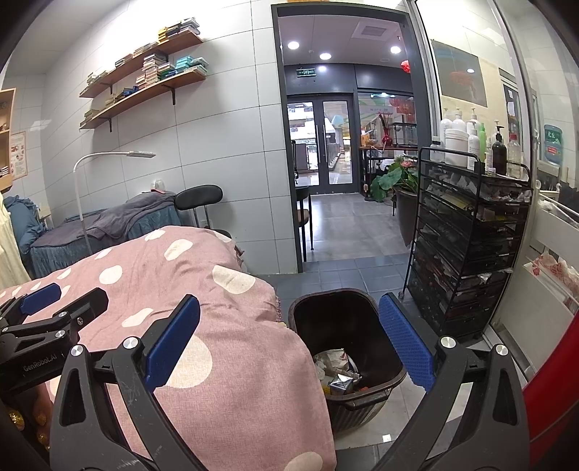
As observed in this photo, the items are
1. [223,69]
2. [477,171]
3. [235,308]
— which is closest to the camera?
[235,308]

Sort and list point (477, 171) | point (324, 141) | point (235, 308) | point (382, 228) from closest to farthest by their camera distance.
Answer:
point (235, 308) < point (477, 171) < point (382, 228) < point (324, 141)

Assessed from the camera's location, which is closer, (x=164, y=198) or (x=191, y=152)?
(x=164, y=198)

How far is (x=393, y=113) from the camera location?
12.155ft

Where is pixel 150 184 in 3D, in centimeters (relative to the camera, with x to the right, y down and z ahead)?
(-106.8, -38.0, 141.4)

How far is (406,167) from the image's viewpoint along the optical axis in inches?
80.96

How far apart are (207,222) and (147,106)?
1.027 m

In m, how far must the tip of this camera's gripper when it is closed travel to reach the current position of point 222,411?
0.130

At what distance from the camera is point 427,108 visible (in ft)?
3.641

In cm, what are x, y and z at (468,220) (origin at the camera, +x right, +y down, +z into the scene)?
(62.7, -5.1, 60.6)

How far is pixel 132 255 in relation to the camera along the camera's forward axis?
0.454 metres

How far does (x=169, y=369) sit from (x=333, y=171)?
15.098 feet

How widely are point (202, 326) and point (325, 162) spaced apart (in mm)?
4442

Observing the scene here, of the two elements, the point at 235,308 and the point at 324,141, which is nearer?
the point at 235,308

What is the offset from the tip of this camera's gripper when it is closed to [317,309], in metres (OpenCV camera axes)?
(0.068, 0.158, 0.430)

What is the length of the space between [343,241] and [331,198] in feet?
6.620

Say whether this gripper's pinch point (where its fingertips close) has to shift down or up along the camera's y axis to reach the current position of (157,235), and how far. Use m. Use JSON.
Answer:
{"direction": "up", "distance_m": 0.035}

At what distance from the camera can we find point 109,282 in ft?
1.194

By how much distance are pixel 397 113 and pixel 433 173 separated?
3.912 meters

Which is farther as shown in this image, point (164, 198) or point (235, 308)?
point (164, 198)

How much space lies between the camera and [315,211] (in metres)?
3.558

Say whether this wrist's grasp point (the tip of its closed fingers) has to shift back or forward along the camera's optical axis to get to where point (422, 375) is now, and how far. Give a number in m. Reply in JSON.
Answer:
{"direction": "back", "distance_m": 0.066}

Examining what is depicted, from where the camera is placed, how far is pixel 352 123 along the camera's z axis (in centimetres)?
388.9

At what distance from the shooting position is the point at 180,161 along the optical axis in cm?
134.7

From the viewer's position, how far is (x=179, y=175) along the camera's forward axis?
138.5 cm

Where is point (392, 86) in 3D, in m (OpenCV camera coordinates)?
(2.053, -3.026, 3.464)

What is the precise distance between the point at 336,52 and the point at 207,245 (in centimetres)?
424.1
